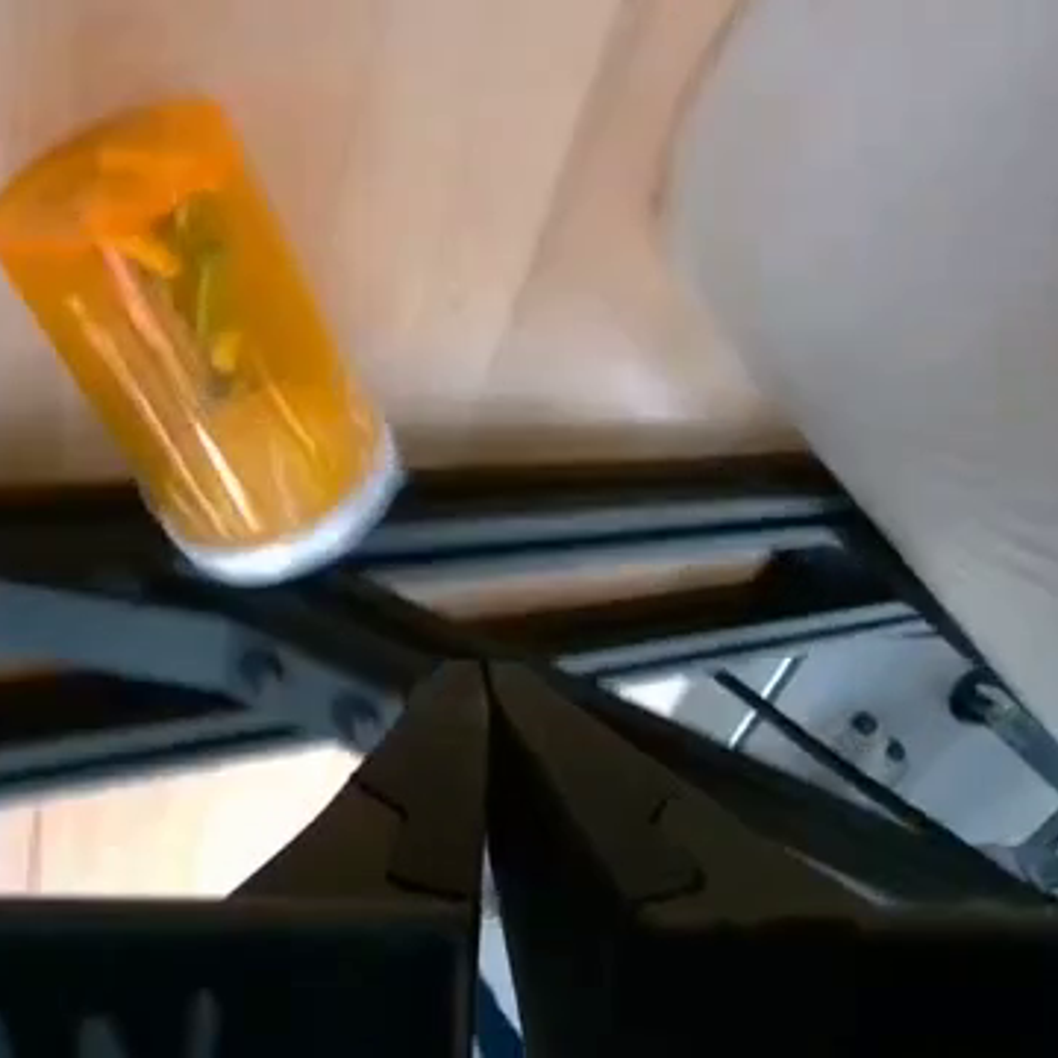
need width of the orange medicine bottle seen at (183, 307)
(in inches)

Close to 1.7 inches.

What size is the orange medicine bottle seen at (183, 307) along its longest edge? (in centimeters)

Around 8.0 centimeters, longest side.

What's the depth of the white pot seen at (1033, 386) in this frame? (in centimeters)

15.0 centimeters from the camera.

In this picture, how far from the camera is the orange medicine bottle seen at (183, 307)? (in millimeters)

Estimated at 149 millimeters.

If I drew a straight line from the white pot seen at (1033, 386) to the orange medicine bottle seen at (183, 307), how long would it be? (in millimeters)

About 135 millimeters, straight-line.

